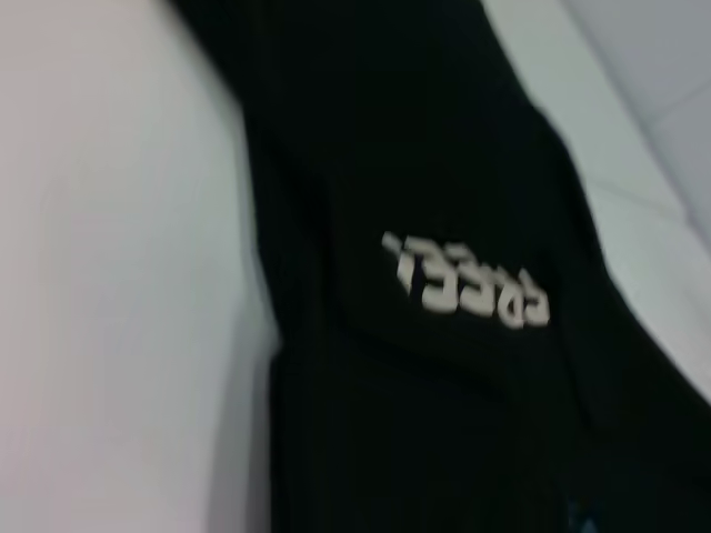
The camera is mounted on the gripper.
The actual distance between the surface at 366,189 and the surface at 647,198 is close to 24.0 inches.
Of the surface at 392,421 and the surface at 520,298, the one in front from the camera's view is the surface at 392,421.
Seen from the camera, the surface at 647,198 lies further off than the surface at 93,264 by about 25.0 inches.
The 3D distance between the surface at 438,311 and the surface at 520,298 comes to 4.5 inches.
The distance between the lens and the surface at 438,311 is 16.5 inches.
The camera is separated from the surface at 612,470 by 18.3 inches.
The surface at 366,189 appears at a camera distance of 17.2 inches.
